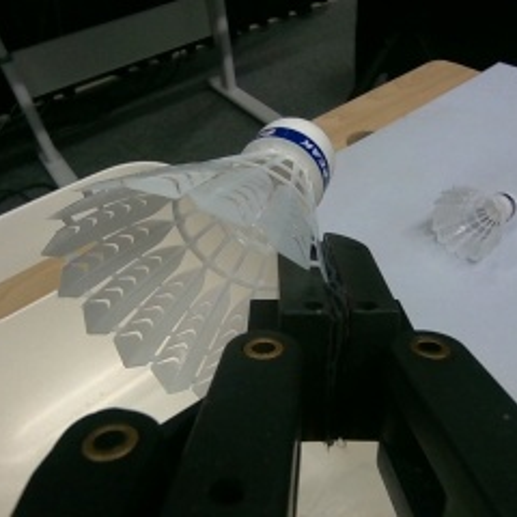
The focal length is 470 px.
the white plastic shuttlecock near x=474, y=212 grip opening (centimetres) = 6.4
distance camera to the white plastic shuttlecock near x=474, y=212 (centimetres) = 40.0
